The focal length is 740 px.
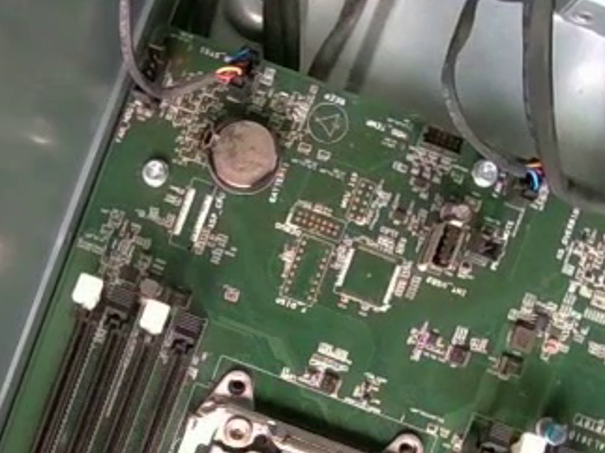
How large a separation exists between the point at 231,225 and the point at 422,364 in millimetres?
72

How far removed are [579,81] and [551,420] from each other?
10.9cm

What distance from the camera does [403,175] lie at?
232 millimetres

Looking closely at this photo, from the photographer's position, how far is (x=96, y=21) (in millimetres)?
190

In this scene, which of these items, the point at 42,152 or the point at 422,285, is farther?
the point at 422,285

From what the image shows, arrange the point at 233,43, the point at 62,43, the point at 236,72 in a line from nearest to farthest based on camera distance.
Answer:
the point at 62,43 → the point at 236,72 → the point at 233,43

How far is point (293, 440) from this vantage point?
21.6cm

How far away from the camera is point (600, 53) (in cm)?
25.1

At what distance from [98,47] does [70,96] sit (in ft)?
0.058

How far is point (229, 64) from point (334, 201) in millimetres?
51

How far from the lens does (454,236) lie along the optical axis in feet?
0.744

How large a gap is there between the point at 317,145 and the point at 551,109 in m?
0.073

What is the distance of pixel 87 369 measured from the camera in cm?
21.8

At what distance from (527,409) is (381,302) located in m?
0.056

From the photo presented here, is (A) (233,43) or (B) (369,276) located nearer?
(B) (369,276)

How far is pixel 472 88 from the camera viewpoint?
251 mm

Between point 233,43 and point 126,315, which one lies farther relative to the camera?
point 233,43

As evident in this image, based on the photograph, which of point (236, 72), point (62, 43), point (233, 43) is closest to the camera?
point (62, 43)

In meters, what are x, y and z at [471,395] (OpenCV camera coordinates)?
(0.052, 0.052, 0.226)

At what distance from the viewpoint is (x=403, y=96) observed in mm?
249

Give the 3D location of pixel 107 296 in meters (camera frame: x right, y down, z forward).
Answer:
(-0.058, 0.021, 0.216)

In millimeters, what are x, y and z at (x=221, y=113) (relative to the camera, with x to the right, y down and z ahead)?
(-25, -34, 231)

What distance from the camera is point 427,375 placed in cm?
22.6
